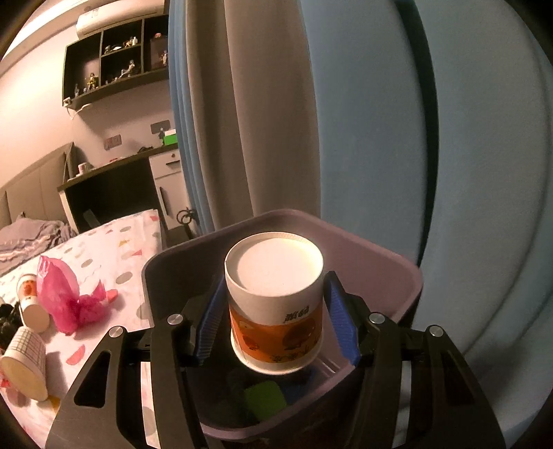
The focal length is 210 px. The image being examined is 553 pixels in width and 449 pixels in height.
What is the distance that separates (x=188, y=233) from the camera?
4.037 ft

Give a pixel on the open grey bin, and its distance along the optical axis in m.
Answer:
(391, 273), 0.193 m

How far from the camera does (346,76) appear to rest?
16.0cm

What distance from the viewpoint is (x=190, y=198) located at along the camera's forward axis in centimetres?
117.4

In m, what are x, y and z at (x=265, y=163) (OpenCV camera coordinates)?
(-0.015, -0.090, 0.298)

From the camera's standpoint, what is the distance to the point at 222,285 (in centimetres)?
10.7

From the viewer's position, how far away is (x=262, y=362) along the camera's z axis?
11.7 cm

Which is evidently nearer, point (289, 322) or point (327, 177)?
point (289, 322)

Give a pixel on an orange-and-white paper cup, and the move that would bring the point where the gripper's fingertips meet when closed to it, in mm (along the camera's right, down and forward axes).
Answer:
(275, 304), offset (-1, -1, -35)

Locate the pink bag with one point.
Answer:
[66, 294]

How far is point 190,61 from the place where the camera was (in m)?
0.273

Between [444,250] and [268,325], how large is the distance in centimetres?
12.6

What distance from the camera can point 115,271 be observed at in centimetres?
27.9

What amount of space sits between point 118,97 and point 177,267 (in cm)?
190.3

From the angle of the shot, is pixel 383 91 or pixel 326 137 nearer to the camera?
pixel 383 91

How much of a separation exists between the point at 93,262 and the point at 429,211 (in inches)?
20.78

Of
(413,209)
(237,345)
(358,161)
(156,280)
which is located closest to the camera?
(237,345)

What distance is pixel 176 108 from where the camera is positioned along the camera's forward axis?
3.039ft

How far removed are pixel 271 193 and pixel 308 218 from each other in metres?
0.071

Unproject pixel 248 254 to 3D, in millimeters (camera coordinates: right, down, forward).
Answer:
(-15, 15, 119)
